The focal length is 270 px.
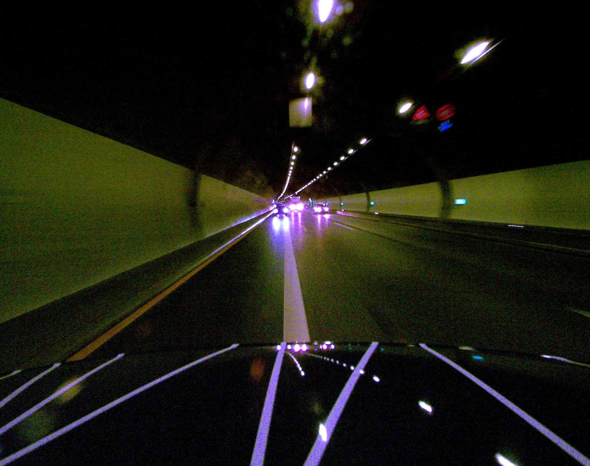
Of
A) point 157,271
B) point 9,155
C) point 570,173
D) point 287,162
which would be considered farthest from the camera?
point 287,162

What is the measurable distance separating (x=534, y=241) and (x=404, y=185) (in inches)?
847

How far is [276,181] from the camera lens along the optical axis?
170 ft

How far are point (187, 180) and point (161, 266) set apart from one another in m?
4.52

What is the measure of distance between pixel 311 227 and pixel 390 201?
744 inches

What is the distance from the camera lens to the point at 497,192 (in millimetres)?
16846

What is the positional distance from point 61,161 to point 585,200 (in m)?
18.2

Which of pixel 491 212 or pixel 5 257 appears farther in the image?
pixel 491 212

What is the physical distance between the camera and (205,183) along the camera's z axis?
12879 mm

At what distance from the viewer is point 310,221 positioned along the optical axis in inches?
923

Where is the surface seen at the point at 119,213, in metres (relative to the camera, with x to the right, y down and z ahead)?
(-4.22, -0.47, 6.30)

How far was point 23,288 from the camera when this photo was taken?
151 inches

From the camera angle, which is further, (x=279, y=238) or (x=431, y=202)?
(x=431, y=202)

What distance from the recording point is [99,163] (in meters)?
5.44

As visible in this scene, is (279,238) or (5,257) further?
(279,238)

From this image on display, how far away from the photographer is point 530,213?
14626 mm

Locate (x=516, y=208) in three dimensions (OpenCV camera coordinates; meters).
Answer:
(12.23, -1.46, 15.56)

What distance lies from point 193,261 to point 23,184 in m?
4.50

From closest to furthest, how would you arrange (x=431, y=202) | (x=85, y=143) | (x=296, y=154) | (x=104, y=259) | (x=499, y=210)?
(x=85, y=143) → (x=104, y=259) → (x=499, y=210) → (x=431, y=202) → (x=296, y=154)

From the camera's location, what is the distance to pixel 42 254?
4222 millimetres

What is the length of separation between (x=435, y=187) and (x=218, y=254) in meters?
20.7

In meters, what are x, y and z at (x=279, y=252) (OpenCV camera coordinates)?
(-0.58, 0.65, 9.56)

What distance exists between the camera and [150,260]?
24.0ft
